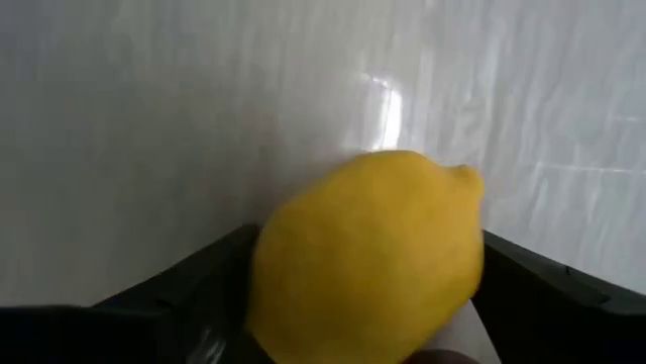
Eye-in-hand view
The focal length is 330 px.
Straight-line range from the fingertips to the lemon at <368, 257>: 0.039 m.
